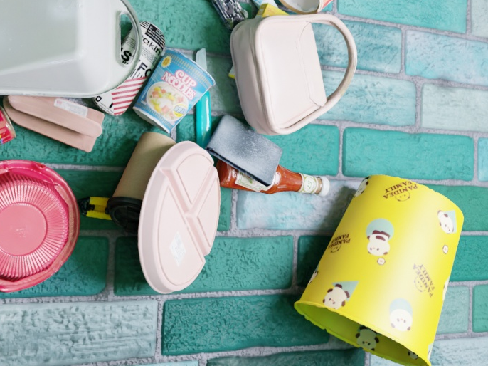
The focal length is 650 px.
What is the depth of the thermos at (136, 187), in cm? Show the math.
Edges: (158, 132), (118, 225)
True size parallel to the image plane ≈ 15.3 cm
Apparent size = √((158 − 118)² + (225 − 132)²) = 101 px
Depth = focal length × true size ÷ apparent size = 650 × 15.3 ÷ 101 = 98.5 cm
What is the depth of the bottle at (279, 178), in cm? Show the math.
Edges: (218, 174), (329, 184)
True size parallel to the image plane ≈ 19.0 cm
Apparent size = √((329 − 218)² + (184 − 174)²) = 111 px
Depth = focal length × true size ÷ apparent size = 650 × 19.0 ÷ 111 = 111.3 cm
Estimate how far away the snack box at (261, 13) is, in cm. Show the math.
Edges: (282, 9), (228, 75)
True size parallel to the image plane ≈ 14.6 cm
Apparent size = √((282 − 228)² + (75 − 9)²) = 85 px
Depth = focal length × true size ÷ apparent size = 650 × 14.6 ÷ 85 = 111.6 cm
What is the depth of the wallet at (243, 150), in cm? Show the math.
Edges: (214, 130), (276, 168)
True size parallel to the image plane ≈ 11.9 cm
Apparent size = √((276 − 214)² + (168 − 130)²) = 73 px
Depth = focal length × true size ÷ apparent size = 650 × 11.9 ÷ 73 = 106.0 cm
